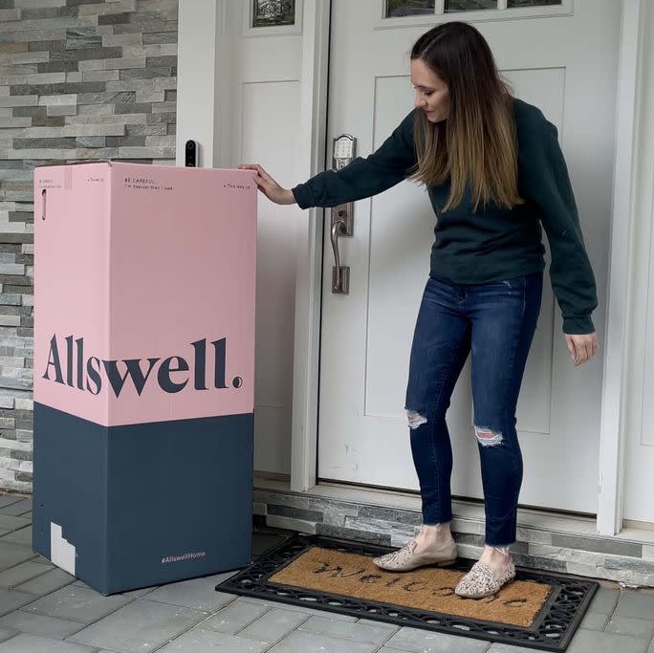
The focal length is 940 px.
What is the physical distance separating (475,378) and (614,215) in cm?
58

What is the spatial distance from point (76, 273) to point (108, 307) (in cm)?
19

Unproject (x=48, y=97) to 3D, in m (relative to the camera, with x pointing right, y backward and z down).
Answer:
(-0.94, -3.15, -0.77)

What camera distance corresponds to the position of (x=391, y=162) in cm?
257

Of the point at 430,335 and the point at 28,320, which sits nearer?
the point at 430,335

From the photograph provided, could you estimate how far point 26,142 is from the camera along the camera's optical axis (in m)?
3.20

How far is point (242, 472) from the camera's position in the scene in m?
2.58

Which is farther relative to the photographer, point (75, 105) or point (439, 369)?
point (75, 105)

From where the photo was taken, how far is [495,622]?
2.25 m

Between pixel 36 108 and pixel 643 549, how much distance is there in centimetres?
236

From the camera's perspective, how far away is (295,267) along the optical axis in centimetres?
298

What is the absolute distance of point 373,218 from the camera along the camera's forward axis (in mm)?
2882

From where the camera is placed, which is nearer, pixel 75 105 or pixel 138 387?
pixel 138 387

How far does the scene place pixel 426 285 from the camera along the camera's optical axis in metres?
2.60

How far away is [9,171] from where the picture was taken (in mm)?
3236

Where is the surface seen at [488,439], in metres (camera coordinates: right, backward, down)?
(0.41, -2.42, 0.29)

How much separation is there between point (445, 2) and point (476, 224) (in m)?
0.78

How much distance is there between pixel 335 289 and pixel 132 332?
0.78 m

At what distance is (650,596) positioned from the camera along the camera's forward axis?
2462mm

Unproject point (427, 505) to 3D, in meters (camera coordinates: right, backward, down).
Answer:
(0.28, -2.61, 0.50)

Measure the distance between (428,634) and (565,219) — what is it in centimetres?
104
